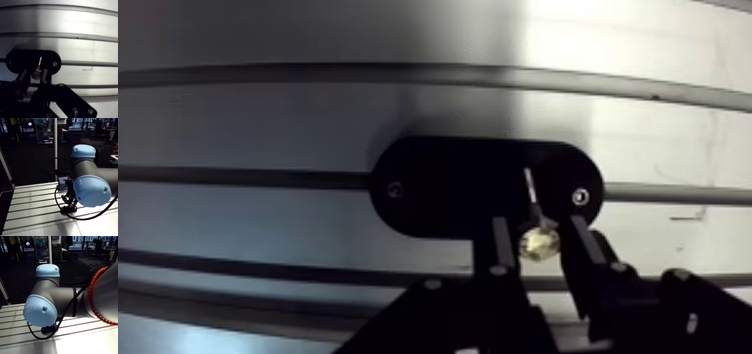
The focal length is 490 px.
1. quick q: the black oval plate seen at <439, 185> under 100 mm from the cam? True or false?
false
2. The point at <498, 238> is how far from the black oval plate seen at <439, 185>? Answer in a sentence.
The real-world distance between the black oval plate seen at <439, 185> and the point at <498, 238> is approximately 58 mm.
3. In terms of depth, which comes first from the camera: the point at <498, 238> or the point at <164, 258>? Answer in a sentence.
Between the point at <164, 258> and the point at <498, 238>, the nearer to the camera turns out to be the point at <498, 238>.
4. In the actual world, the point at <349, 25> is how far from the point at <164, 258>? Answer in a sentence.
Measured point to point, the point at <349, 25> and the point at <164, 258> are 163 mm apart.
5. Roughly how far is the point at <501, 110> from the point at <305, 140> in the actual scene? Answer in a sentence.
The point at <501, 110> and the point at <305, 140> sit about 89 mm from each other.
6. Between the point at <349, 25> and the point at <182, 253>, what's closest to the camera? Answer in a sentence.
The nearer to the camera, of the point at <349, 25> and the point at <182, 253>, is the point at <349, 25>.
